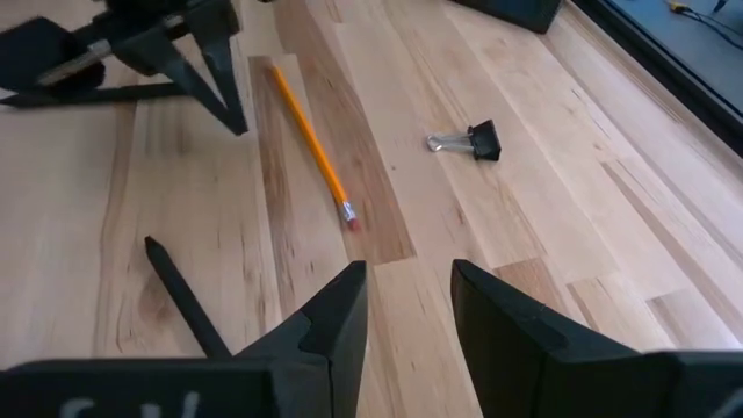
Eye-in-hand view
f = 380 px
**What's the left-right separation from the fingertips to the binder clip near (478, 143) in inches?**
Right: 2.7 in

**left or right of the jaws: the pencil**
Left

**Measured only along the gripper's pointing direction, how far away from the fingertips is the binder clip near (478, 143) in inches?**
7.8 in

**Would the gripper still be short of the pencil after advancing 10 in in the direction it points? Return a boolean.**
False

